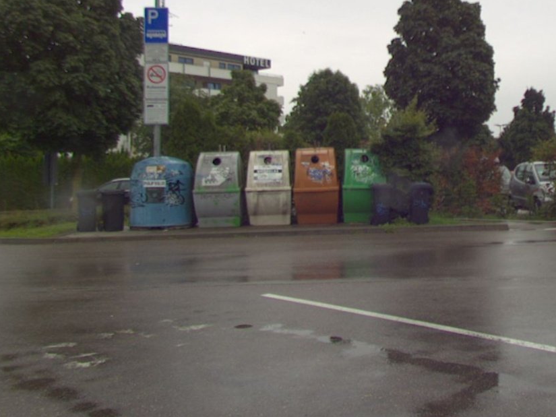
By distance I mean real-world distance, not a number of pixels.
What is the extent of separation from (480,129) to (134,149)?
1343 inches

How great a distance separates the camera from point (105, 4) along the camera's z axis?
19241 mm

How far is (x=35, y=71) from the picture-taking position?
17.2 meters

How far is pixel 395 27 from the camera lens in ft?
64.3

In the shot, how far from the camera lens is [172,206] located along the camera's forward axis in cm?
1561

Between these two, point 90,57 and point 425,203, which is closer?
point 425,203

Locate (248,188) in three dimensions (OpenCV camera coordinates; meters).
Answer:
(-0.61, -0.45, 15.23)

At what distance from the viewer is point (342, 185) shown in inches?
608

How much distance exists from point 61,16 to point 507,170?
12.0 metres

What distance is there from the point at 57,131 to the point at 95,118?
954mm

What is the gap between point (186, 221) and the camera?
1580 cm

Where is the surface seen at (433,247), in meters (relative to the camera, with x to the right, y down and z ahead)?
(2.74, 0.68, 11.65)

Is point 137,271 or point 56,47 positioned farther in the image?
point 56,47

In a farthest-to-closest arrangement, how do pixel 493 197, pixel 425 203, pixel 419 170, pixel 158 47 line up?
1. pixel 493 197
2. pixel 158 47
3. pixel 419 170
4. pixel 425 203

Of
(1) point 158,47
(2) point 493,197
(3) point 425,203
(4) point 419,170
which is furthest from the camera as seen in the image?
(2) point 493,197

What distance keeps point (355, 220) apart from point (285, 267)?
1.86 m

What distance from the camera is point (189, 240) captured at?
14.6 m

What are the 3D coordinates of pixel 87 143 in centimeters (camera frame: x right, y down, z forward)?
(-498, -173, 1893)

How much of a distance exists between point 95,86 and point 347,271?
7.84m

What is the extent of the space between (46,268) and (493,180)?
1250cm

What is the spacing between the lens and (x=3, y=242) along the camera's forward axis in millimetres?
15512

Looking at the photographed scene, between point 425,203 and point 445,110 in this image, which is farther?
point 445,110

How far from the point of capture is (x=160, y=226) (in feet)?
51.1
